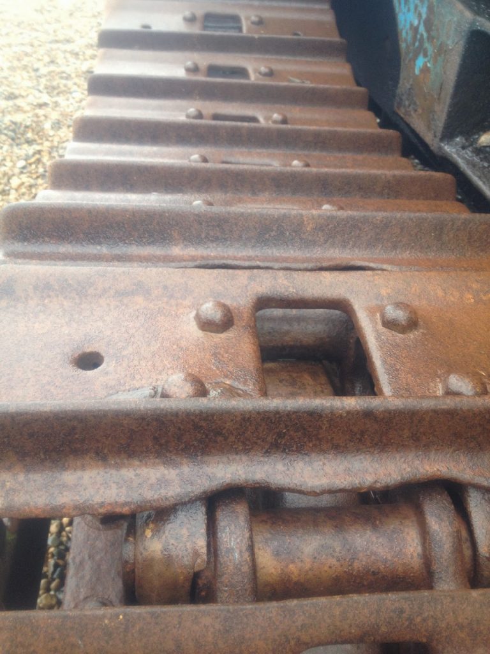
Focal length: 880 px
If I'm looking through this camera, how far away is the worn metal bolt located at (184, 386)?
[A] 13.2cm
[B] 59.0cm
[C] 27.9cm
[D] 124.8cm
B
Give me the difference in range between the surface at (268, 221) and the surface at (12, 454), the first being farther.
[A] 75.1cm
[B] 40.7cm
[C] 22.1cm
C
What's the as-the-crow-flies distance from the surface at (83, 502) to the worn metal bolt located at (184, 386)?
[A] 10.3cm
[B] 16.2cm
A
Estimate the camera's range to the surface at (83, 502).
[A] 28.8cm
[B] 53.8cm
B
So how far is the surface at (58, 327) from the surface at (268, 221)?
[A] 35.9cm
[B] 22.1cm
B
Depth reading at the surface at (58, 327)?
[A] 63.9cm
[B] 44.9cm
A
